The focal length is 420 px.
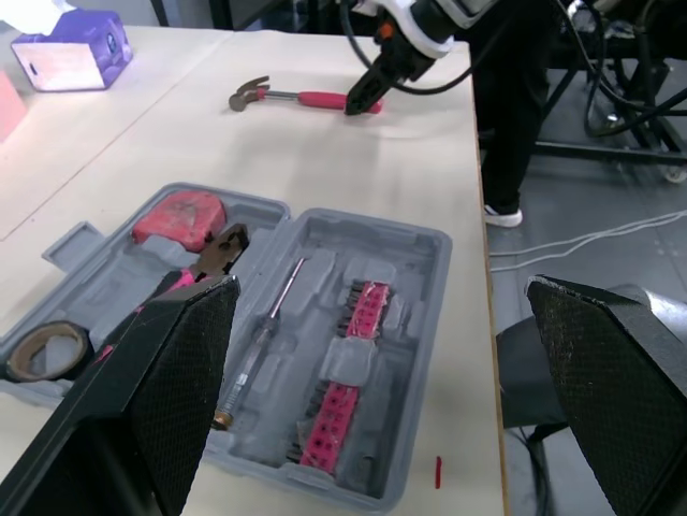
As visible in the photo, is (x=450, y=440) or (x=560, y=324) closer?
(x=560, y=324)

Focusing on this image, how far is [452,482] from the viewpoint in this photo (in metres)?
0.213

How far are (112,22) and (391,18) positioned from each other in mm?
406

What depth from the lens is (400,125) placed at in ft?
1.557

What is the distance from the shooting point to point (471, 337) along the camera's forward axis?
276mm

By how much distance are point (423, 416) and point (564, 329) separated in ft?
0.545

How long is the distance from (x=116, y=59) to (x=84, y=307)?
1.451 feet

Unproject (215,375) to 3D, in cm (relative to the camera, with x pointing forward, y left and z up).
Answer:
(8.5, 2.6, -2.4)

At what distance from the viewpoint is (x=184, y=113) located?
0.501 meters

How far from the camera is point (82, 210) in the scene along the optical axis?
14.49 inches

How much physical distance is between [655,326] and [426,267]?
0.781ft

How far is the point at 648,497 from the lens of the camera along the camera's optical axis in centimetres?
6.3

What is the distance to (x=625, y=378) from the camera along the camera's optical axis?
6.8 centimetres

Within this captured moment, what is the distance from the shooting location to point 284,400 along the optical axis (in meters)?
0.234

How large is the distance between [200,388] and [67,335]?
233mm

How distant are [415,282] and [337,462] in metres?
0.132

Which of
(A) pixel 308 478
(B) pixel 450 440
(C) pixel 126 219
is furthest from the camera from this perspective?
(C) pixel 126 219

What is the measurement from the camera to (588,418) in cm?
7.8

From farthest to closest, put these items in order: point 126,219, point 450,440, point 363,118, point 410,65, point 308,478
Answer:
point 363,118 → point 410,65 → point 126,219 → point 450,440 → point 308,478

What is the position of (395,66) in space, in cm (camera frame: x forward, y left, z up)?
(41.8, -5.2, 18.8)

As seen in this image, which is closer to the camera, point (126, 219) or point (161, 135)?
point (126, 219)

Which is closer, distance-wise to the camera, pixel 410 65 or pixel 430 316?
pixel 430 316

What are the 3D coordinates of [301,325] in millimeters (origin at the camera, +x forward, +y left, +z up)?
(268, 27, -43)
